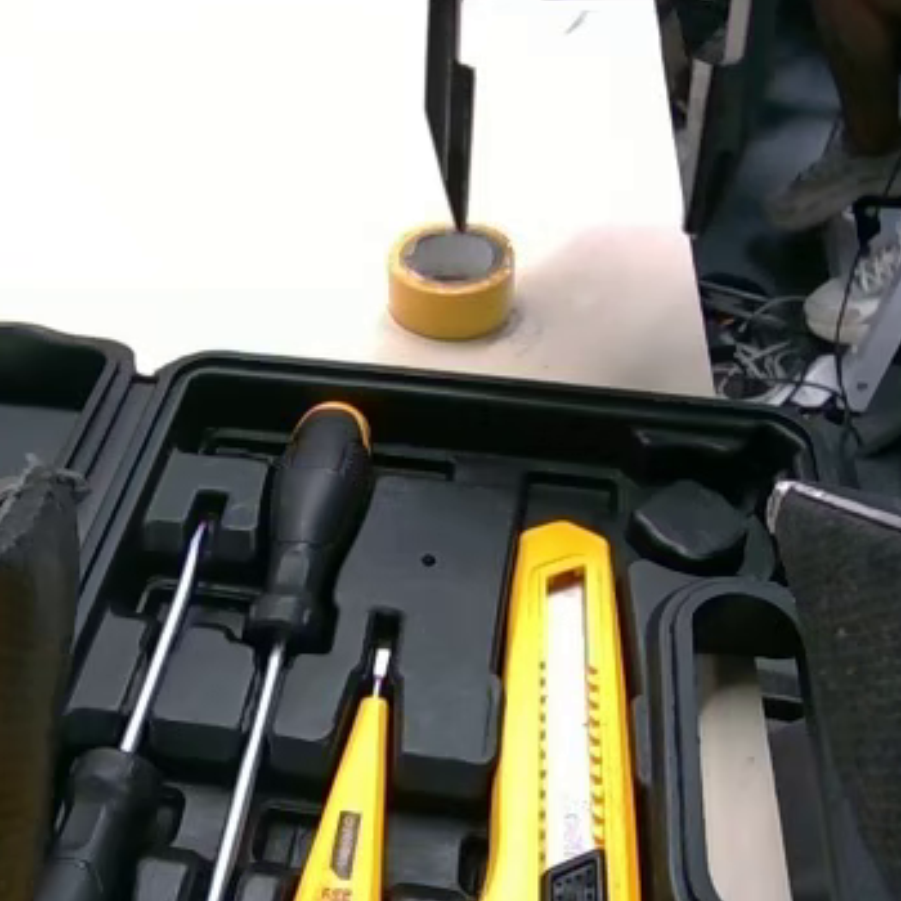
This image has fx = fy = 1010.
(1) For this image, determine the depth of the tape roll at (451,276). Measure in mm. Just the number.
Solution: 358
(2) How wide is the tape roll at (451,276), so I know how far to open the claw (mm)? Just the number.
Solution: 44
